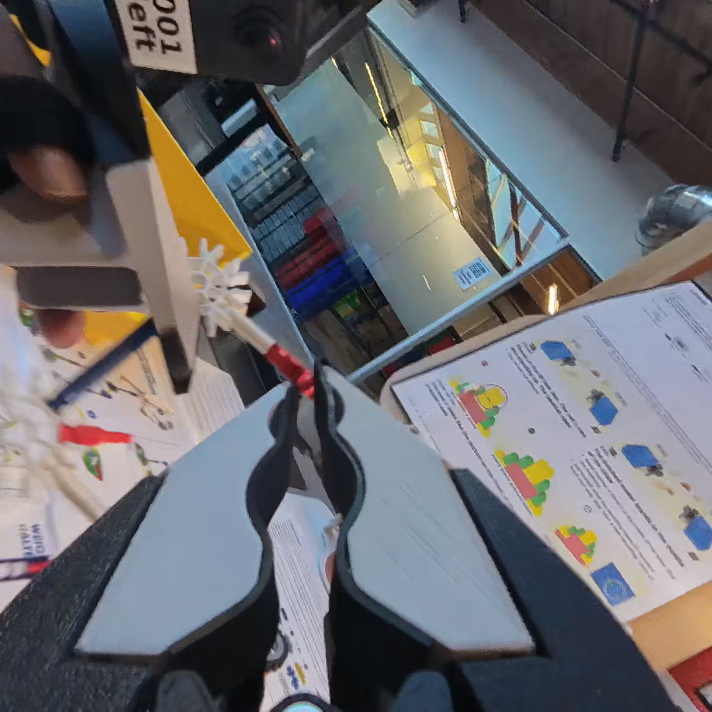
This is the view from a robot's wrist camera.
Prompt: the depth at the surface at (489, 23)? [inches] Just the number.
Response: 215.4

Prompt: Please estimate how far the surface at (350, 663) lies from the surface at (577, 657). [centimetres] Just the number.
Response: 3.3

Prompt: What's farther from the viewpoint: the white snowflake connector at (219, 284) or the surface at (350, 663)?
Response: white snowflake connector at (219, 284)

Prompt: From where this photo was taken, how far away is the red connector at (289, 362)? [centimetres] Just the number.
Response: 15.0

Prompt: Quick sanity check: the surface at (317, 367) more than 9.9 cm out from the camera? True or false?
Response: true

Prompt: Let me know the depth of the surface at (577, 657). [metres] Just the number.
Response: 0.061

